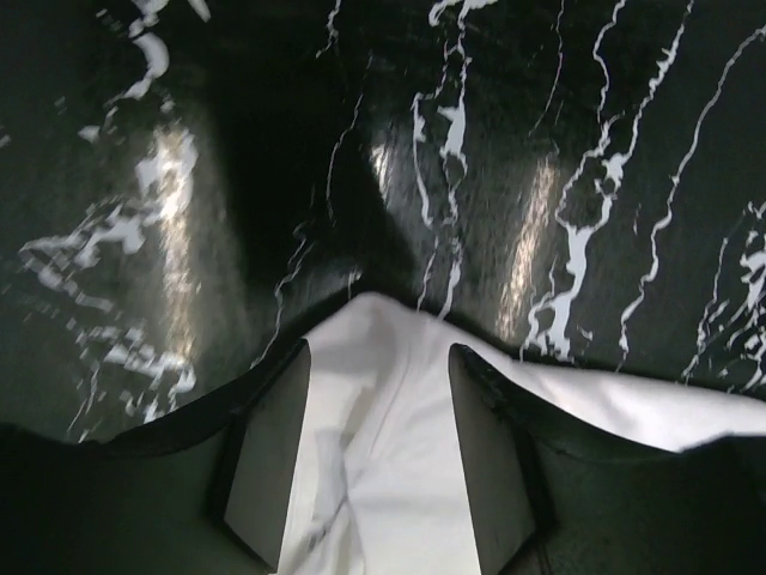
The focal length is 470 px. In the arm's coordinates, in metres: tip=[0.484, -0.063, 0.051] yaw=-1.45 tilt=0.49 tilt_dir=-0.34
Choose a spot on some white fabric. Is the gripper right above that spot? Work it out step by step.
White fabric: pixel (378, 497)
Where the gripper would land: (364, 317)
Gap right in the picture ≈ 0.005 m
Gap up in the picture ≈ -0.089 m
Picture right, in the arm's axes = (cos(yaw), sin(yaw)) = (cos(-1.45), sin(-1.45)) = (0.121, -0.993)
Picture up, in the arm's axes = (-sin(yaw), cos(yaw)) = (0.993, 0.121)
Move = gap right * picture right + gap up * picture up = 0.005 * (0.121, -0.993) + (-0.089) * (0.993, 0.121) = (-0.088, -0.016) m
Target = tip + move = (0.484, -0.063) + (-0.088, -0.016) = (0.396, -0.079) m
Distance to move = sqrt((-0.088)^2 + (-0.016)^2) = 0.089 m
Lined up (within 0.02 m)? 0.089 >= 0.02, so no
